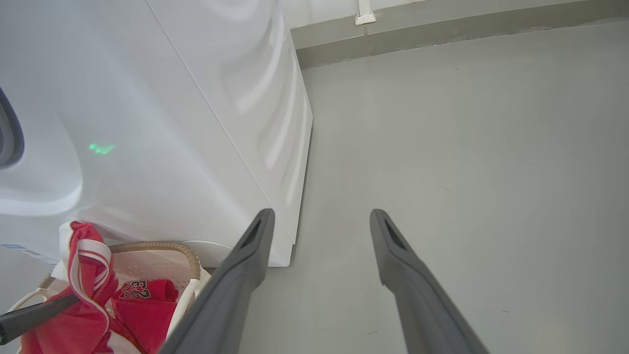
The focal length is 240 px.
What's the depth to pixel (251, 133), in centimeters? 30.5
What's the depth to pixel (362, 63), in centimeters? 83.4
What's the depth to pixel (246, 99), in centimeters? 30.0
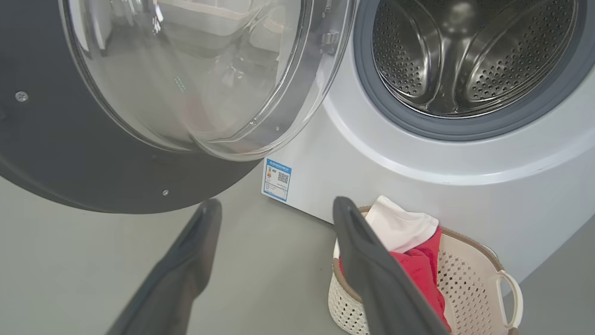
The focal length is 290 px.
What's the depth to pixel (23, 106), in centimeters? 17.1
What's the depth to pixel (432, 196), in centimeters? 57.7
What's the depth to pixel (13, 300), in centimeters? 48.6
